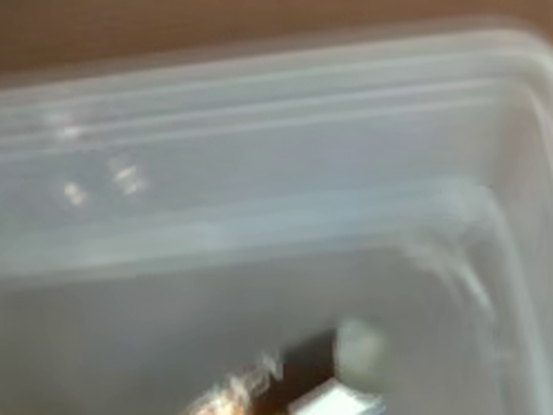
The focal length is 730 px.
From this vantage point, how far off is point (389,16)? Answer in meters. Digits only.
0.359
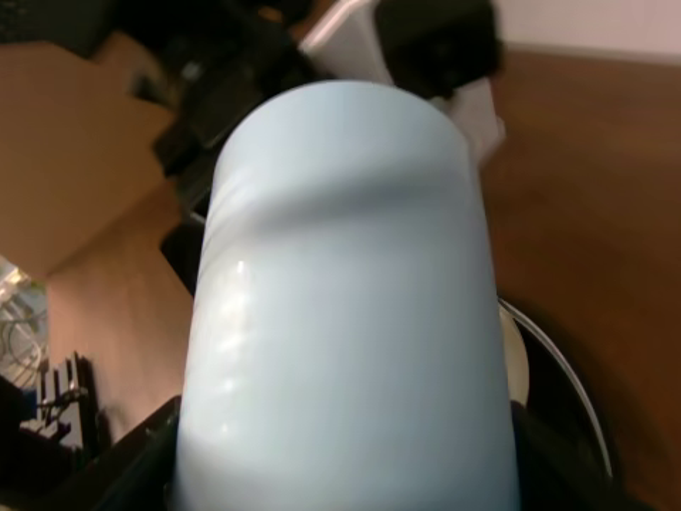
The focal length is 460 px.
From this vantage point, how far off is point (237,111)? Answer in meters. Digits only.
0.164
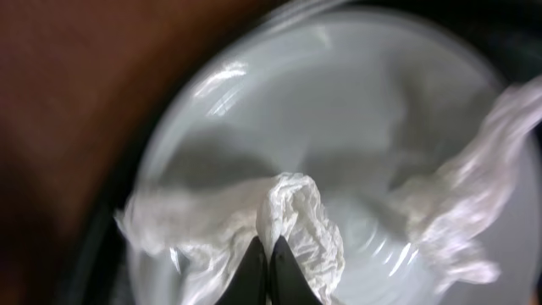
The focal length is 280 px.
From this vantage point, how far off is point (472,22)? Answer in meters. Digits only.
0.142
